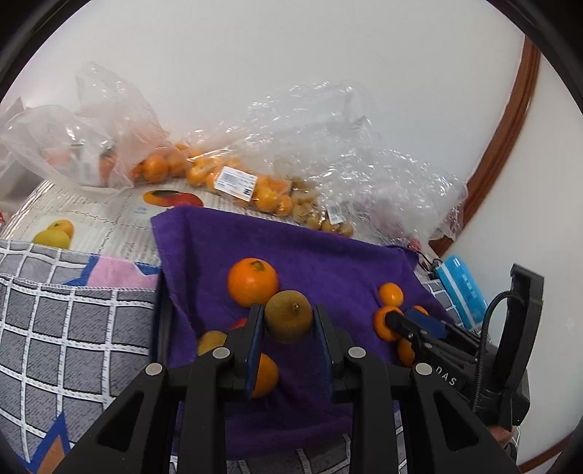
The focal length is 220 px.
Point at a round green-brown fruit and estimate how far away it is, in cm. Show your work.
Location: (288, 321)
Edge pixels: (276, 293), (300, 338)
Span in the image = sqrt((300 - 276)^2 + (338 - 293)^2) = 51 px
Real span ≈ 2.6 cm
Depth = focal length * real span / span in the image = 220 * 2.6 / 51 = 11.2 cm
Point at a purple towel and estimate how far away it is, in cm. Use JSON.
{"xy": [328, 263], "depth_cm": 28.2}
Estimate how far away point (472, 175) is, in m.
0.48
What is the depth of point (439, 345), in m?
0.14
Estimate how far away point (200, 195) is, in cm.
29.0
